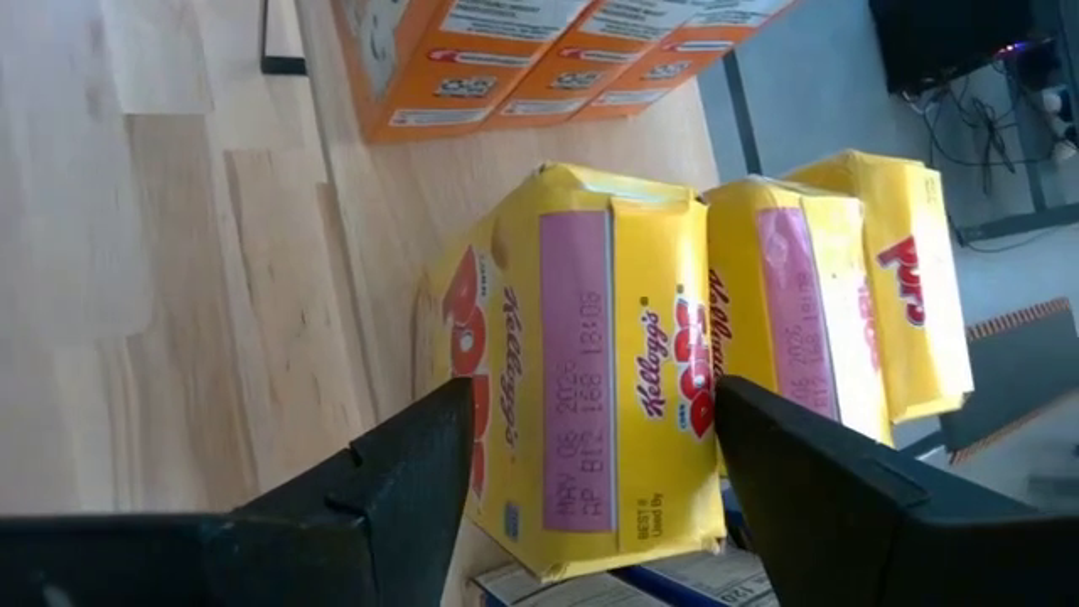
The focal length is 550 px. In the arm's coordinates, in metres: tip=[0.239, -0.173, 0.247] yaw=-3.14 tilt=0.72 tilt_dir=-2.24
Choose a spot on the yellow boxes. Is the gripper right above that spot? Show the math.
Yellow boxes: pixel (592, 380)
Spot straight below the gripper: (603, 397)
Gap right in the image ≈ -0.010 m
Gap up in the image ≈ 0.003 m
Image right, in the arm's axes = (cos(yaw), sin(yaw)) = (cos(-3.14), sin(-3.14)) = (-1.000, -0.002)
Image up, in the arm's axes = (-sin(yaw), cos(yaw)) = (0.002, -1.000)
Move = gap right × image right + gap up × image up = -0.010 × (-1.000, -0.002) + 0.003 × (0.002, -1.000) = (0.010, -0.003) m
New position = tip + move = (0.239, -0.173) + (0.010, -0.003) = (0.249, -0.176) m
Distance to move = √(0.010² + (-0.003)²) = 0.010 m
Lined up (within 0.02 m)? 0.010 < 0.02, so yes
